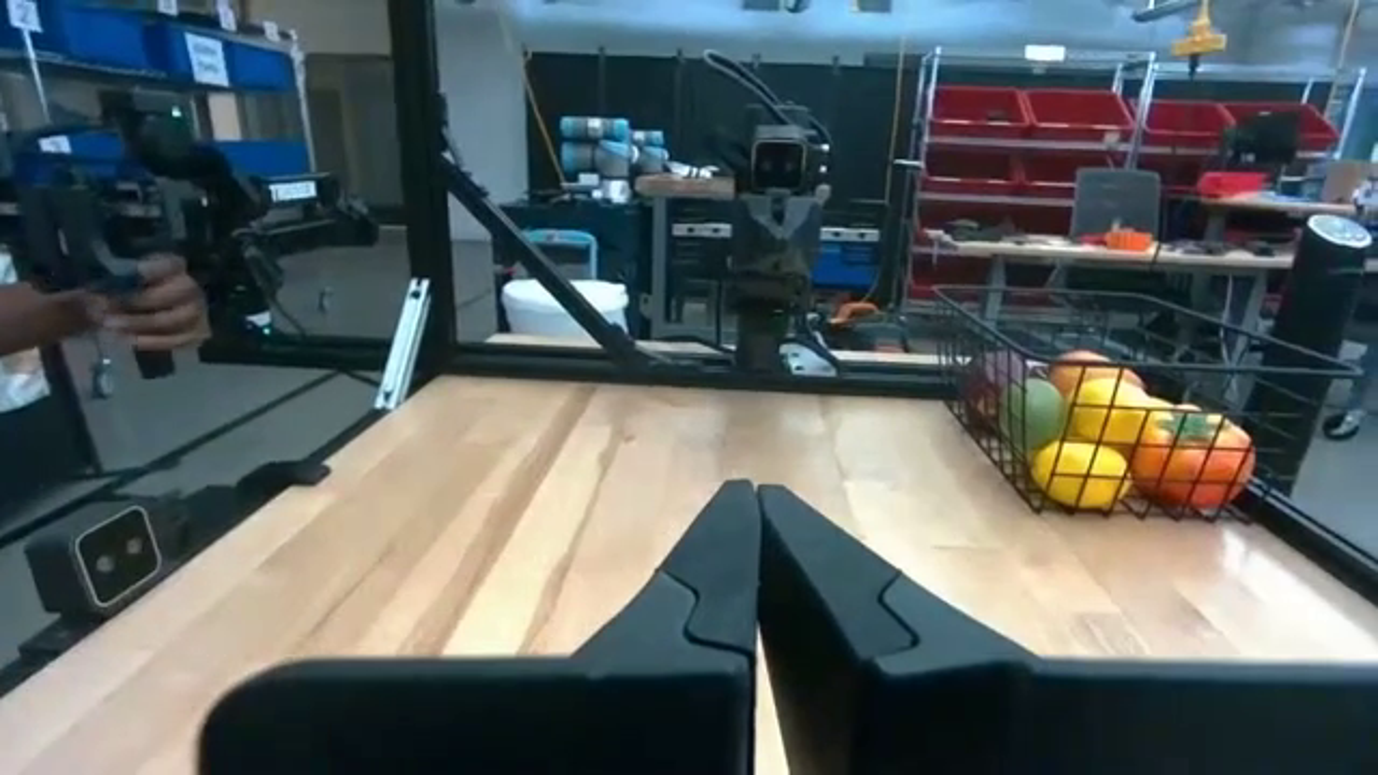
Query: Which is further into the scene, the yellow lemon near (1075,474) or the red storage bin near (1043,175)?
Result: The red storage bin
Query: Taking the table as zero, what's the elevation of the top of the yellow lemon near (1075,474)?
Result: Around 5.0 cm
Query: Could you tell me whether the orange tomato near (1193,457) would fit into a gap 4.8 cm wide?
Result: No
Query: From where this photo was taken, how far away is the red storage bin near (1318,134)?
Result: Around 366.4 cm
